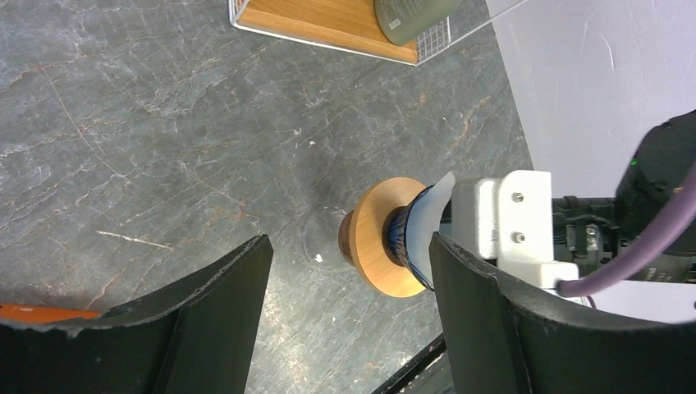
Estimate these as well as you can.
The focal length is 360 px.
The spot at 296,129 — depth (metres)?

0.460

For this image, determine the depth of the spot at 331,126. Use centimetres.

49.1

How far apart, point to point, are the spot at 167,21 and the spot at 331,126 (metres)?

0.225

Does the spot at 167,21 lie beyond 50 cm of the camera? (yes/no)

no

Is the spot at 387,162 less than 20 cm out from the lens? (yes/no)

no

